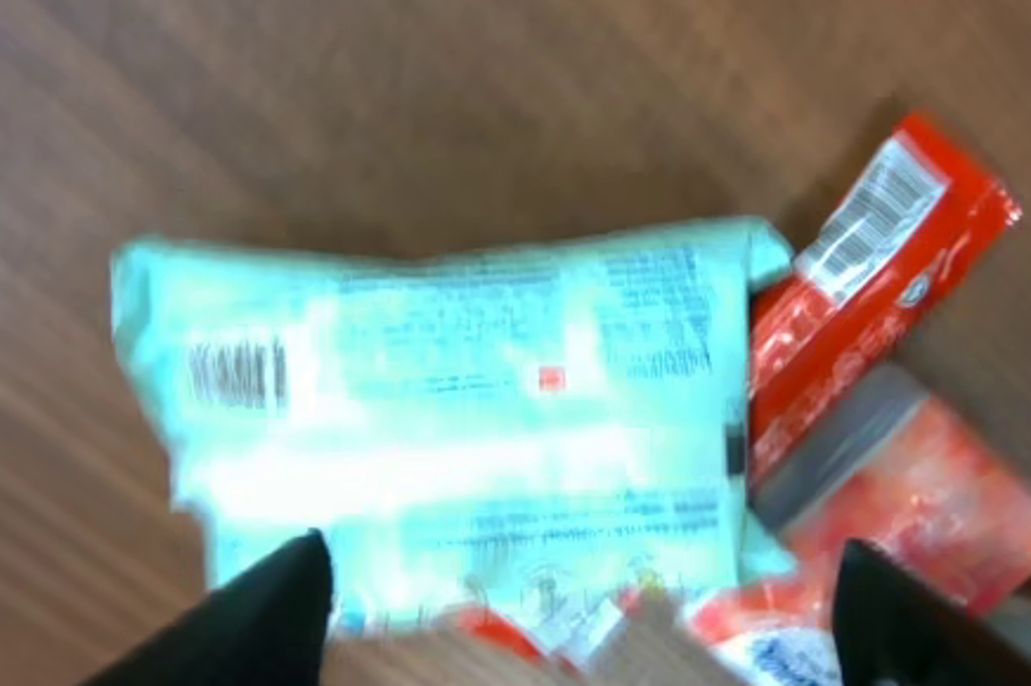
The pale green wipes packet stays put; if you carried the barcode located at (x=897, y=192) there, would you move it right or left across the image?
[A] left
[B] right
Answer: [A] left
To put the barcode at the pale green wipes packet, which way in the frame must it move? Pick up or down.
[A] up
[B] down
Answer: [B] down
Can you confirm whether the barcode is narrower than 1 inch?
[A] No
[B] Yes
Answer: [B] Yes
